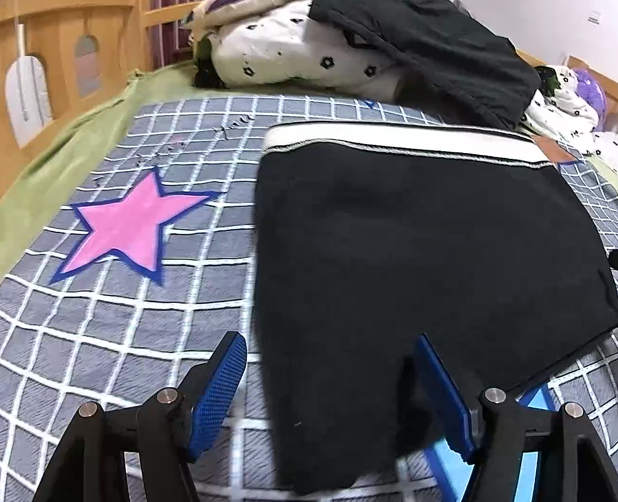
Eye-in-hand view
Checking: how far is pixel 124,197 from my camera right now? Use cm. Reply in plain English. The depth of pixel 124,197 is 27.4 cm.
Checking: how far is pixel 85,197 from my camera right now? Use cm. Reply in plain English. The depth of pixel 85,197 is 27.3 cm.
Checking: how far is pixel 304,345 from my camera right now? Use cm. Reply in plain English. The depth of pixel 304,345 is 13.6 cm.
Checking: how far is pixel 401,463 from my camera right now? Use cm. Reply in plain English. The depth of pixel 401,463 is 11.5 cm.
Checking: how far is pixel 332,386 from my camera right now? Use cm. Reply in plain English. The depth of pixel 332,386 is 12.1 cm.
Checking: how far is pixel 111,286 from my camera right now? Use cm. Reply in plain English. The depth of pixel 111,286 is 19.1 cm.
